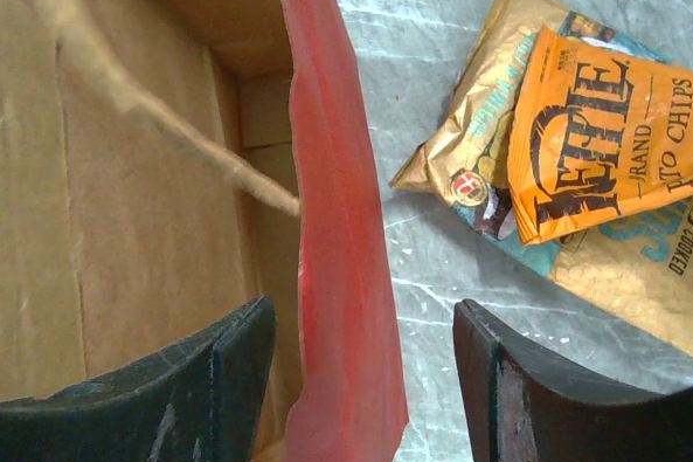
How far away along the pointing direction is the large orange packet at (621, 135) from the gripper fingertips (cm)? The large orange packet at (621, 135): 18.8 cm.
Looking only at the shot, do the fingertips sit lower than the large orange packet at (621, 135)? Yes.
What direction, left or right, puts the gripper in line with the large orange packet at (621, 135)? Easy: right.
